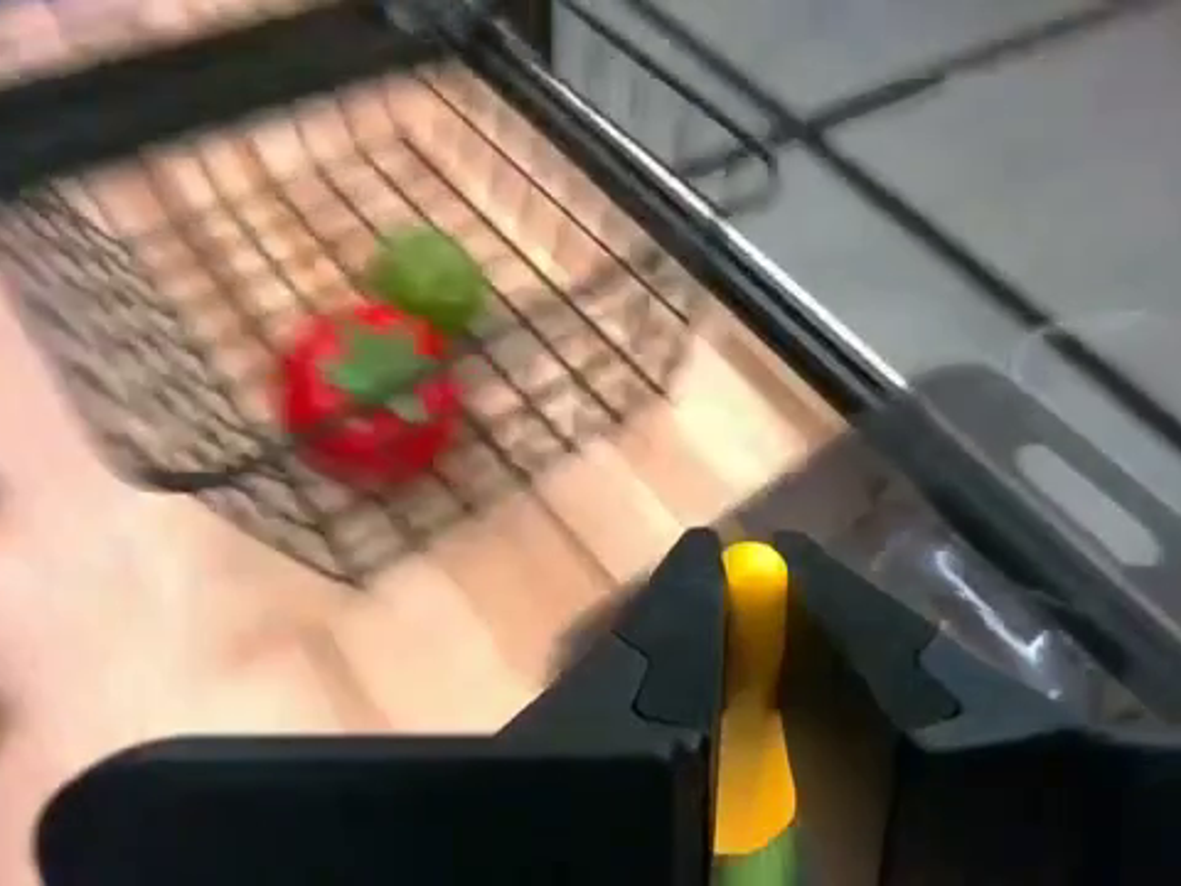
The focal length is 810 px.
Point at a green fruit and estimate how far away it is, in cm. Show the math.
Location: (424, 274)
Edge pixels: (380, 249), (482, 303)
Span in pixels = √((482 − 380)² + (303 − 249)²) = 115 px
True span ≈ 5.0 cm
Distance = focal length × true span ÷ span in pixels = 810 × 5.0 ÷ 115 = 35.2 cm
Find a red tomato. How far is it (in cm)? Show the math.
Location: (362, 348)
Edge pixels: (343, 310), (392, 482)
Span in pixels = √((392 − 343)² + (482 − 310)²) = 179 px
True span ≈ 6.6 cm
Distance = focal length × true span ÷ span in pixels = 810 × 6.6 ÷ 179 = 29.9 cm
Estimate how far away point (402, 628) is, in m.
0.298
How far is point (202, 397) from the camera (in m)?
0.345
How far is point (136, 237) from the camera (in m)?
0.393
